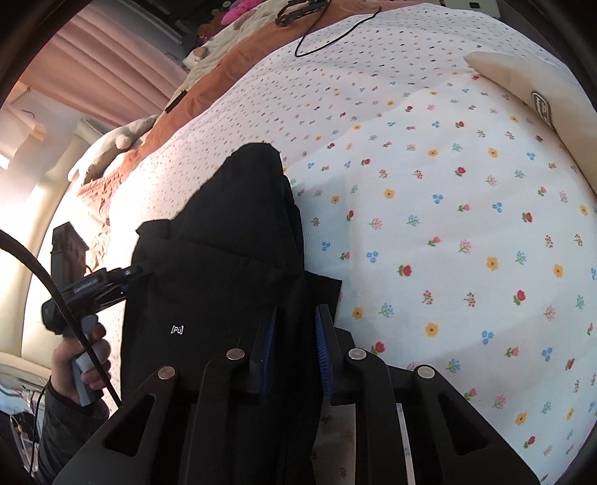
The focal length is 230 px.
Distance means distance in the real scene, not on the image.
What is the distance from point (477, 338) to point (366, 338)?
0.08 meters

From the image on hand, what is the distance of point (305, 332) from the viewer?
136 millimetres

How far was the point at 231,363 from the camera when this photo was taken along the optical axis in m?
0.07

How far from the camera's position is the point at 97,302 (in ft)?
0.78

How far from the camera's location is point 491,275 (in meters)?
0.12

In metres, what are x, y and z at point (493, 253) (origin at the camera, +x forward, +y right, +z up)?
(0.121, 0.138, 0.002)

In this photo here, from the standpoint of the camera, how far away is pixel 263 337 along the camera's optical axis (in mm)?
88

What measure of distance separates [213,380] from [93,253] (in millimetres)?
1269

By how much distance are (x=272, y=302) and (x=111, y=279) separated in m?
0.24

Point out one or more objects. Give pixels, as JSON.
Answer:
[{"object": "garment", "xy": [223, 280]}, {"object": "cream pillow", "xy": [522, 82]}]

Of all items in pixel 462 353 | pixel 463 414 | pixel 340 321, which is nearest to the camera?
pixel 463 414

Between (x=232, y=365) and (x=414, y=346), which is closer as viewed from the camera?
(x=232, y=365)

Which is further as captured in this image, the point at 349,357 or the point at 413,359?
the point at 413,359

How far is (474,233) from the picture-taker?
0.13 m

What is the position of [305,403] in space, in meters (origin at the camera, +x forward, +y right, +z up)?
(0.126, 0.007, -0.091)

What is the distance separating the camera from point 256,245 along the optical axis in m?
0.18

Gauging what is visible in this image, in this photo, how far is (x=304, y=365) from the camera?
13.1 centimetres

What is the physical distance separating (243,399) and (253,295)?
102mm
